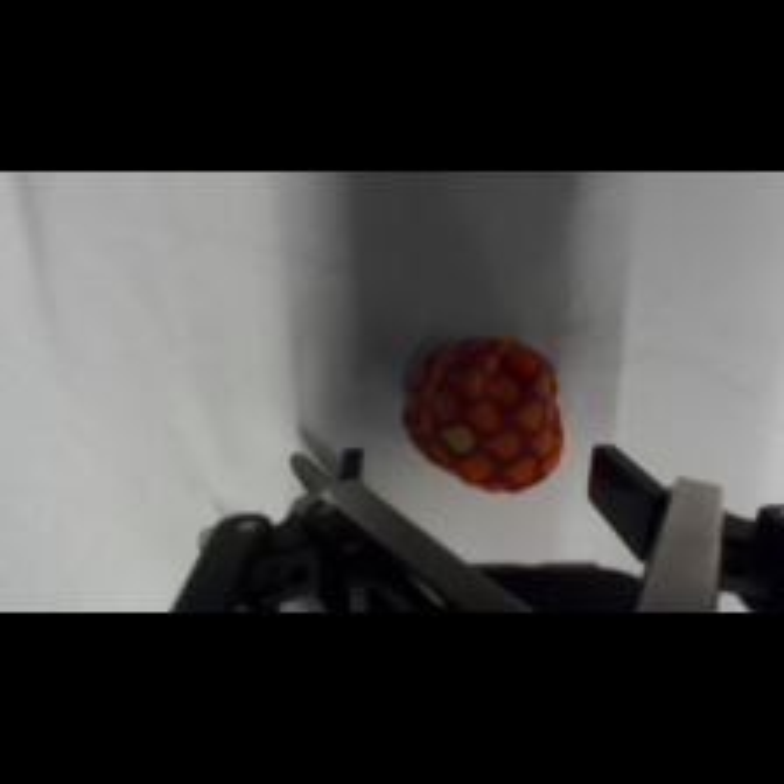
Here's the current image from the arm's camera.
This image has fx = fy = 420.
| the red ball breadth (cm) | 6 |
